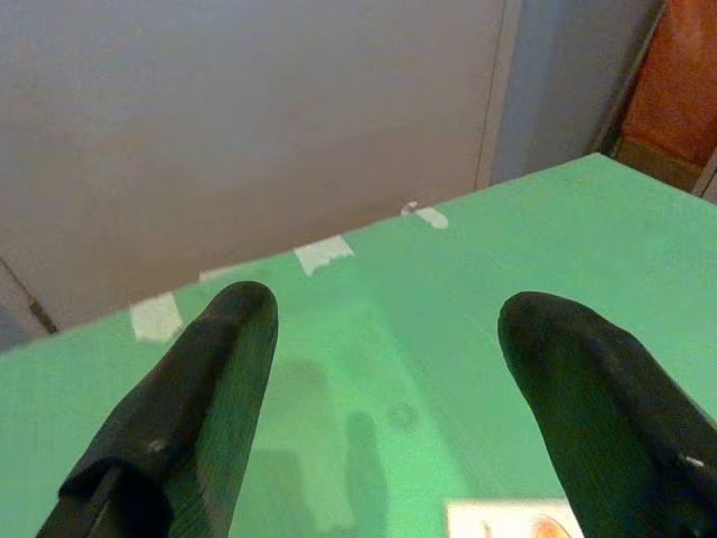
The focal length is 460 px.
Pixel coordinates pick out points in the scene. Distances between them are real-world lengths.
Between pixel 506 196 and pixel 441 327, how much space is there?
19.3 centimetres

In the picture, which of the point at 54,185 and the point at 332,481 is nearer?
the point at 332,481

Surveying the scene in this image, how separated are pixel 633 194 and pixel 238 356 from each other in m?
0.494

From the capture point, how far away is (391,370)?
0.995 ft

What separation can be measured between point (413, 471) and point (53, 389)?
0.242 meters

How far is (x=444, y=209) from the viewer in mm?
441

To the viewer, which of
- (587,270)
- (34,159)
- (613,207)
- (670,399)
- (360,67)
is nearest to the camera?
(670,399)

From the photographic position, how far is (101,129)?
0.605 m

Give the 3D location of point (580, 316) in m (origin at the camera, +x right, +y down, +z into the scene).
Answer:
(0.040, 0.008, 0.083)

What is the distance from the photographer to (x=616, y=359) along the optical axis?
70 mm

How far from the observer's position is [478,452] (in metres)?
0.260

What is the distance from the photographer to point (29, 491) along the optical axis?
25.4 cm

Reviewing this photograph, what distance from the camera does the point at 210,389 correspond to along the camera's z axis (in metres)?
0.067

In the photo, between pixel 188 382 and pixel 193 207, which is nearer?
pixel 188 382

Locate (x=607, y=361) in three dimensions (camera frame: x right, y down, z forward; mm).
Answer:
(38, 14, 70)

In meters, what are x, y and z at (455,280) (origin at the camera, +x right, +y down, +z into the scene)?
(0.074, 0.007, 0.368)

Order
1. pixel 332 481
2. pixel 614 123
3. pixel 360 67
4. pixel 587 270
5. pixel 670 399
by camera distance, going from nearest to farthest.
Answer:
pixel 670 399 < pixel 332 481 < pixel 587 270 < pixel 360 67 < pixel 614 123

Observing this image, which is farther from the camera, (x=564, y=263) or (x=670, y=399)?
(x=564, y=263)

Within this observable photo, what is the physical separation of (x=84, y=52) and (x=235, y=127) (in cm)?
20.7

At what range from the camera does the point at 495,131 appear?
935mm

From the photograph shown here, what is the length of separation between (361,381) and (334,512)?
3.22 inches

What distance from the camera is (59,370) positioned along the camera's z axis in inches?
12.35

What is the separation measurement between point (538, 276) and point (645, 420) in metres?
0.328
